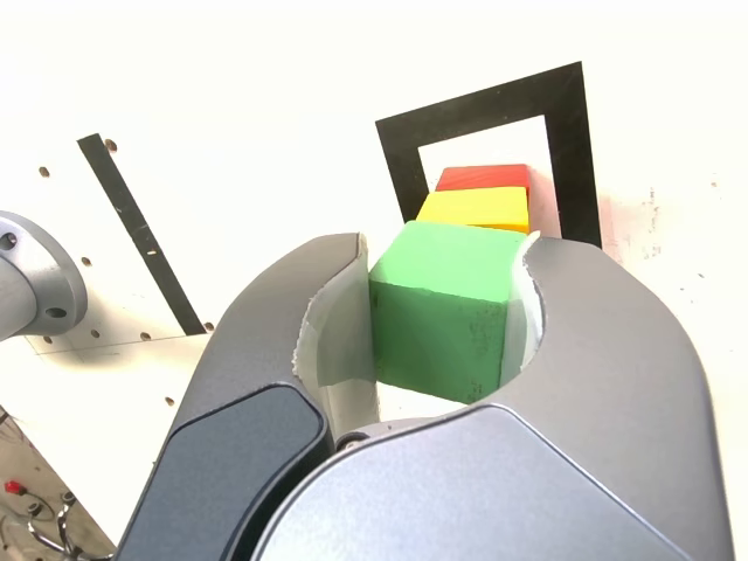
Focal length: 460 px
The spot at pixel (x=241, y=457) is 19.8 cm above the table.
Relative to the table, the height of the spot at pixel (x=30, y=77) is 0.0 cm.
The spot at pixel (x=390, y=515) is 20.4 cm above the table.
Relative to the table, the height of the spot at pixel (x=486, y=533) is 20.4 cm.
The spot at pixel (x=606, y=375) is 17.8 cm above the table.
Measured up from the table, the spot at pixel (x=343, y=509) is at 20.5 cm.
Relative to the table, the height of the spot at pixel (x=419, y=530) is 20.5 cm.
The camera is 23.6 cm above the table.
